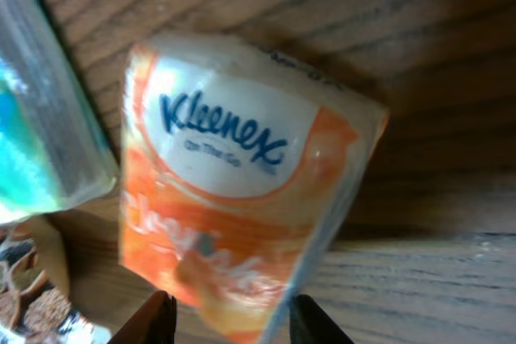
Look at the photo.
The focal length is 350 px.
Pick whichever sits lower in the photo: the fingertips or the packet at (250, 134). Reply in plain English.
The fingertips are lower in the photo.
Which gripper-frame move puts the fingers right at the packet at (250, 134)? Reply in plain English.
0.1 inches to the right, 2.0 inches up and 0.3 inches back in the gripper frame.
